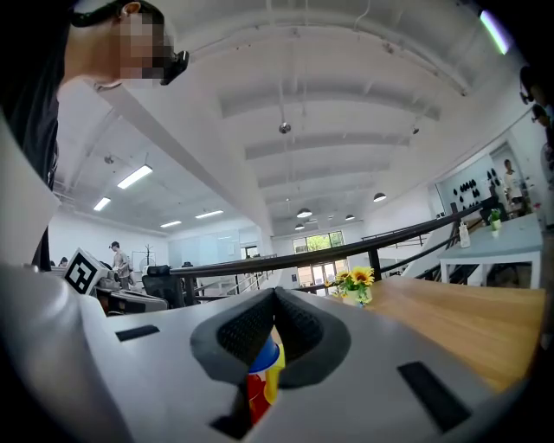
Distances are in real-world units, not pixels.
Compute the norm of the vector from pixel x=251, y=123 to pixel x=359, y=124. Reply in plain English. They're about 2.7 m apart.
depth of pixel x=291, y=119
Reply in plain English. 2.4 m, roughly.
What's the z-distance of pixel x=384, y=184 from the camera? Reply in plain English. 4.6 m from the camera.
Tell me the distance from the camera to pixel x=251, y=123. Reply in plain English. Looks like 2.4 m.
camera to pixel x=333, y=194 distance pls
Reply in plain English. 5.5 m, roughly.
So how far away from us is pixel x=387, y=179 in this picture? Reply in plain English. Estimated at 4.4 m.
